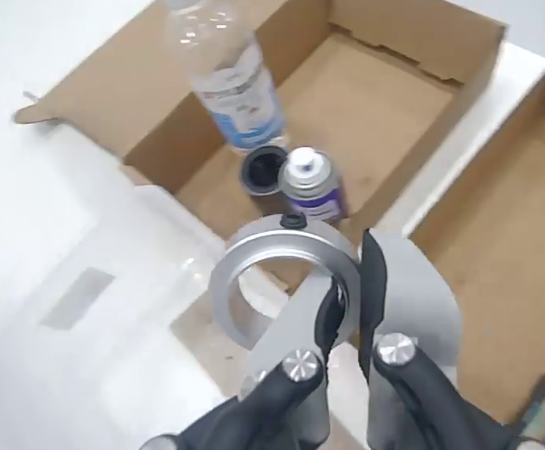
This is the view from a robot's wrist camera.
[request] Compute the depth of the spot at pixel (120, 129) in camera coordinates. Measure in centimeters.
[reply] 41.7 cm
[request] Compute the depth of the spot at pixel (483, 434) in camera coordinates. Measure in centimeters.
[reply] 6.2 cm
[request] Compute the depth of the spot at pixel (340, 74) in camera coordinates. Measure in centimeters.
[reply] 44.7 cm
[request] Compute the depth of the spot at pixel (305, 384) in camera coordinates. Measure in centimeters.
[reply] 8.0 cm
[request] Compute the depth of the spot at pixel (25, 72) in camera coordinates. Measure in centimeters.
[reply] 62.5 cm
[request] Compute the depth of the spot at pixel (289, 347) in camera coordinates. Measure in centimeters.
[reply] 9.2 cm
